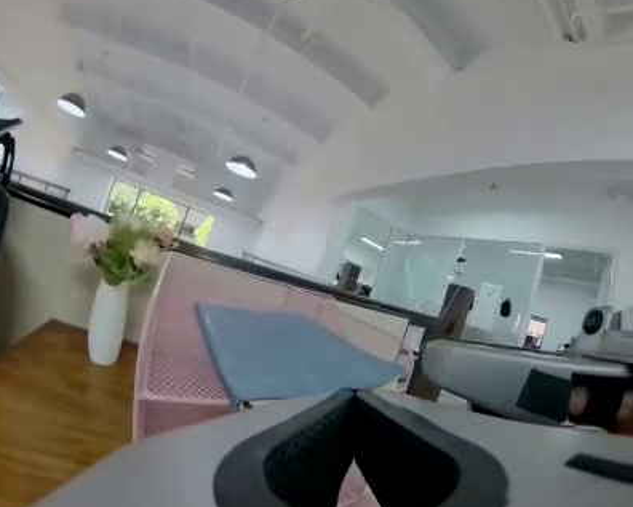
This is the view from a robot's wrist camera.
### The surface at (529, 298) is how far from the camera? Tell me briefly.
Estimated at 7.4 ft.

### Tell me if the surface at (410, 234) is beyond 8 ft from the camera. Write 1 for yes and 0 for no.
1

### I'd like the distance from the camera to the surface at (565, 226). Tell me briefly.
I'd estimate 6.8 ft.

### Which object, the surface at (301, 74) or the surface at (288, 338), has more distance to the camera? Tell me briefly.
The surface at (301, 74) is further away.

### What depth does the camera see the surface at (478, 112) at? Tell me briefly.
Its depth is about 5.3 ft.

